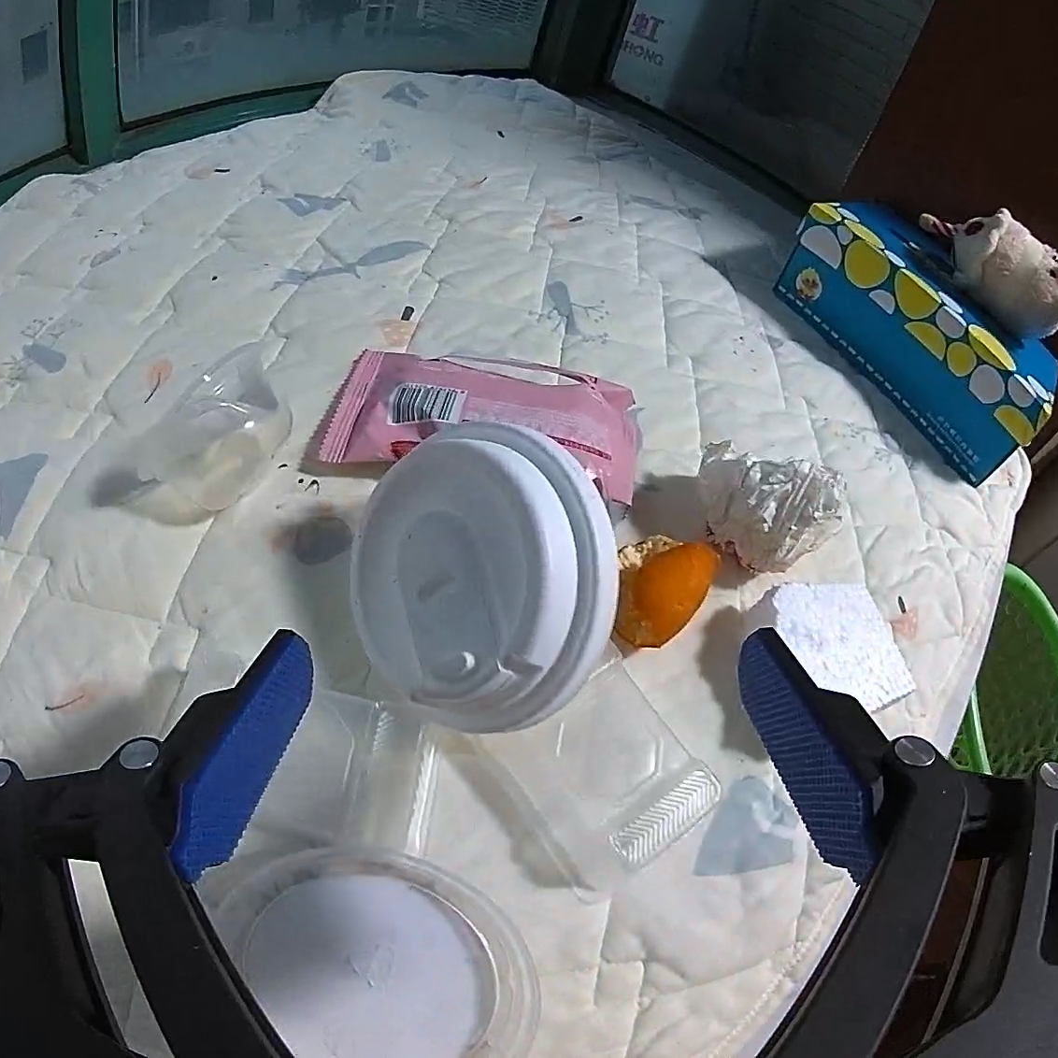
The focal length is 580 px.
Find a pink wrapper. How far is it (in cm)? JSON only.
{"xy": [394, 402], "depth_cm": 23.4}
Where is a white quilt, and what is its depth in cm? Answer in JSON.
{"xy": [42, 650], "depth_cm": 14.9}
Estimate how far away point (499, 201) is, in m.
0.40
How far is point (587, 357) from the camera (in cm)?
30.2
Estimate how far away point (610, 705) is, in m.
0.19
